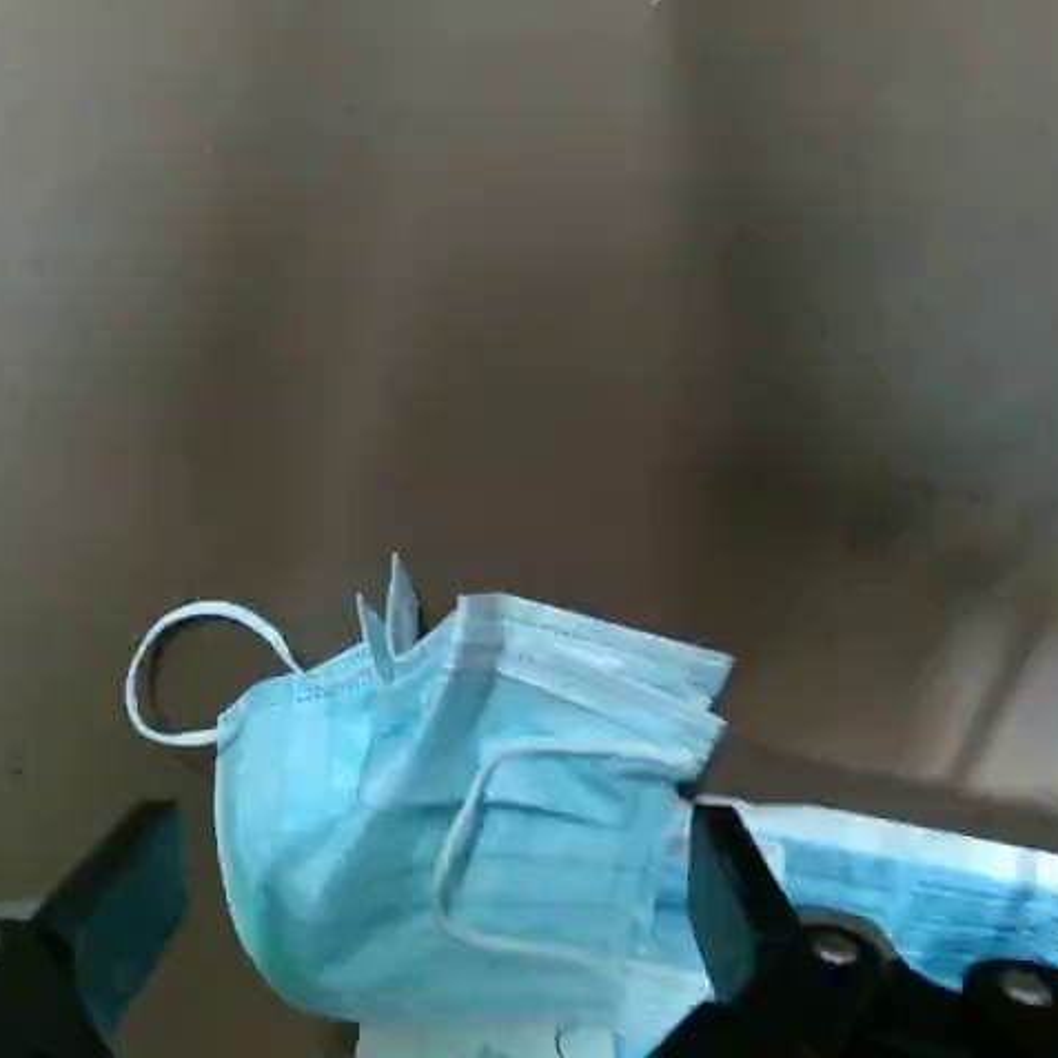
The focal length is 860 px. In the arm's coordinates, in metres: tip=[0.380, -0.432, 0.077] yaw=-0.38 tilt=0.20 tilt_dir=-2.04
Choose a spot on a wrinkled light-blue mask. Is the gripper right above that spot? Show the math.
Wrinkled light-blue mask: at (451, 804)
Where the gripper would land: (459, 688)
Gap right in the picture ≈ -0.003 m
Gap up in the picture ≈ -0.033 m
Picture right, in the arm's axes = (cos(yaw), sin(yaw)) = (cos(-0.38), sin(-0.38)) = (0.929, -0.371)
Picture up, in the arm's axes = (-sin(yaw), cos(yaw)) = (0.371, 0.929)
Move = gap right × picture right + gap up × picture up = -0.003 × (0.929, -0.371) + (-0.033) × (0.371, 0.929) = (-0.015, -0.030) m
Target = tip + move = (0.380, -0.432) + (-0.015, -0.030) = (0.365, -0.462) m
Distance to move = √((-0.015)² + (-0.030)²) = 0.034 m
Lined up (within 0.02 m)? 0.034 ≥ 0.02, so no
